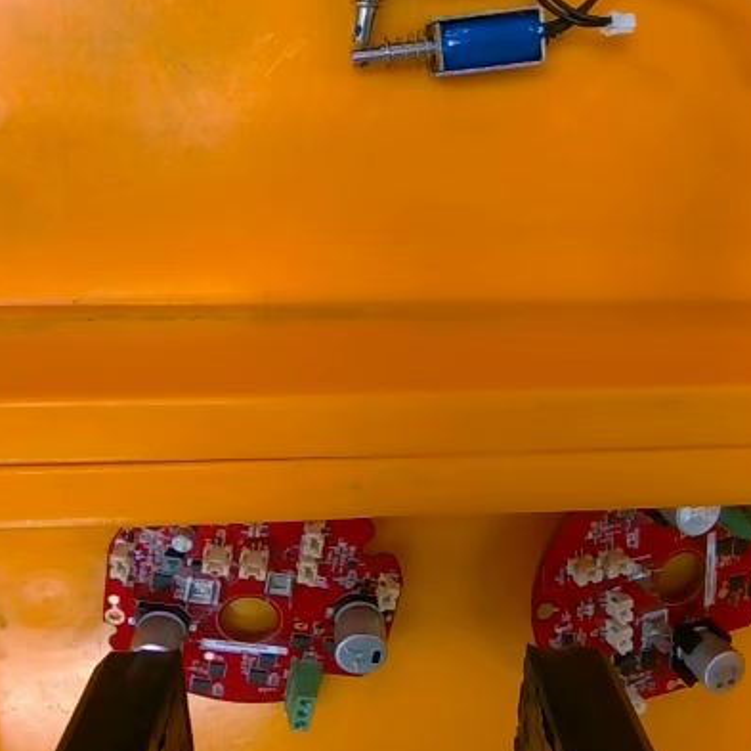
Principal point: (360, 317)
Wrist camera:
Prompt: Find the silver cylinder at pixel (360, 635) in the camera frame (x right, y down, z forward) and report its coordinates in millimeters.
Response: (0, 95, 225)

